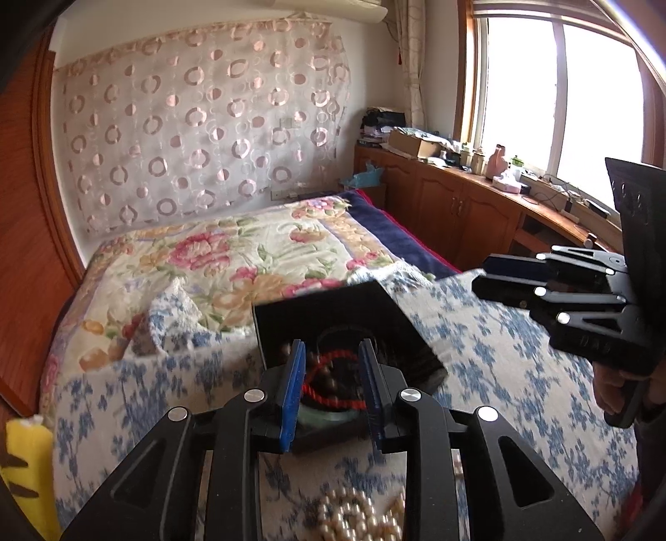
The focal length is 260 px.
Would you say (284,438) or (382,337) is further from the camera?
(382,337)

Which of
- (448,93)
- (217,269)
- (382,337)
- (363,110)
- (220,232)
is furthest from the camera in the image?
(363,110)

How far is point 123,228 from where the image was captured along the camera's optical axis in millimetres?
1457

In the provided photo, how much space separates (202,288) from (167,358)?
0.587 m

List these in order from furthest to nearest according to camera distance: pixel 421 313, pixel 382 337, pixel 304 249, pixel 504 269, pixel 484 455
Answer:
pixel 304 249 > pixel 421 313 > pixel 382 337 > pixel 504 269 > pixel 484 455

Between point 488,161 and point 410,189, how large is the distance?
1.929ft

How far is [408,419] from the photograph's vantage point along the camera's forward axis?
2.71 inches

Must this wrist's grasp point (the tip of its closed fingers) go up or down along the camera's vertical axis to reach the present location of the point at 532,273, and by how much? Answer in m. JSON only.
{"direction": "up", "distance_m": 0.042}

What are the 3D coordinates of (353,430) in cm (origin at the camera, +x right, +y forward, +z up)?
(1.5, 16.6, -10.9)

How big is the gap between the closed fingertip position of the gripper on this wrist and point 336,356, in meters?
0.096

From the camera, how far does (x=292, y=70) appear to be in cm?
139.9

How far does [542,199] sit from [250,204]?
207.5cm

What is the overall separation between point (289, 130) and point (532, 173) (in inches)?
69.22

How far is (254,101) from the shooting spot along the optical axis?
1.445 metres

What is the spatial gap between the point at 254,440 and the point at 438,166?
166.2 centimetres

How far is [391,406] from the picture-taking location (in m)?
0.074

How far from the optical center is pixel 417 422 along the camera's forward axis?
2.51 inches

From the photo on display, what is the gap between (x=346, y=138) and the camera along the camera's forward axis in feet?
6.330

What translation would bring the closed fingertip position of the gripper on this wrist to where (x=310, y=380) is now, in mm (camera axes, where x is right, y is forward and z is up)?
(-19, 74, -48)

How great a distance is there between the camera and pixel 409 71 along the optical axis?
1442 millimetres

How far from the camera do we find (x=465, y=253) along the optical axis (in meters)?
1.357

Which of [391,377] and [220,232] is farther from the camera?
[220,232]

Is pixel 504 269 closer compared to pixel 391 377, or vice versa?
pixel 391 377

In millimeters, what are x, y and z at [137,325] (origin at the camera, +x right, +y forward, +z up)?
(-587, 599, -126)

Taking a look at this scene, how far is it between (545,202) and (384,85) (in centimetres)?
164.4

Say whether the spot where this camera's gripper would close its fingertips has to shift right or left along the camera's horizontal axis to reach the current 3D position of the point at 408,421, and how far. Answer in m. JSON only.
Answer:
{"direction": "right", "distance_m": 0.023}

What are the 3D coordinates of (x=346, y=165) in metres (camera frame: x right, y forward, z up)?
(0.116, 2.079, 1.028)
